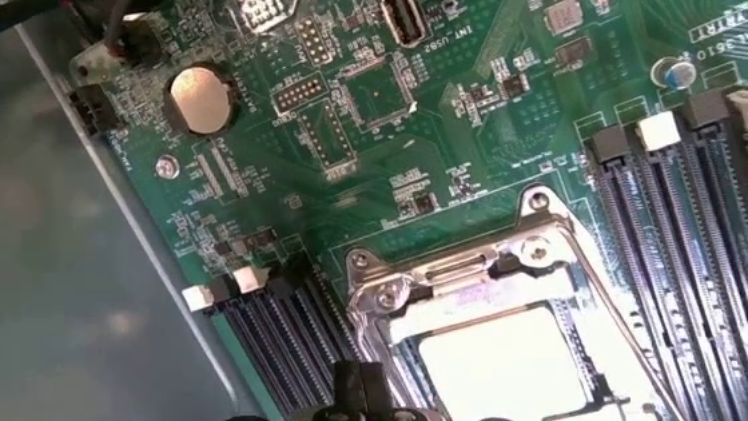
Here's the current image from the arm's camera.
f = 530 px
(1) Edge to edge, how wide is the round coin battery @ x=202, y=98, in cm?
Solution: 2.1 cm
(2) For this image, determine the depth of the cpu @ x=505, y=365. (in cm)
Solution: 16.1 cm
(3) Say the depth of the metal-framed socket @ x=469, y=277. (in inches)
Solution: 6.1 in
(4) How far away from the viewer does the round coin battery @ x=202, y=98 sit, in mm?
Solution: 156 mm
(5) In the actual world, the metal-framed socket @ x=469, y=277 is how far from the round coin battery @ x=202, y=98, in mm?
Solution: 95 mm
